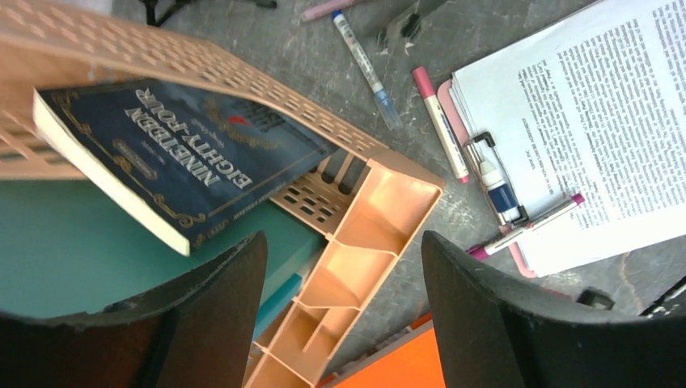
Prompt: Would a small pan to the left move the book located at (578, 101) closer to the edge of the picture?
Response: Yes.

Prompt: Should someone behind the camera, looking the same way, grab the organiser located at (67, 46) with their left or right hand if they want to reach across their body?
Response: Right.

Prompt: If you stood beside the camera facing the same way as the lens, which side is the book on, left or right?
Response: Right.

